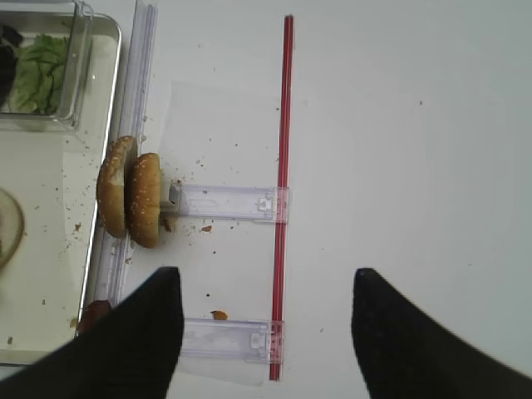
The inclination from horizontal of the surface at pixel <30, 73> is 15 degrees.
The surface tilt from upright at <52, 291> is 90 degrees.
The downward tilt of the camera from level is 78 degrees.
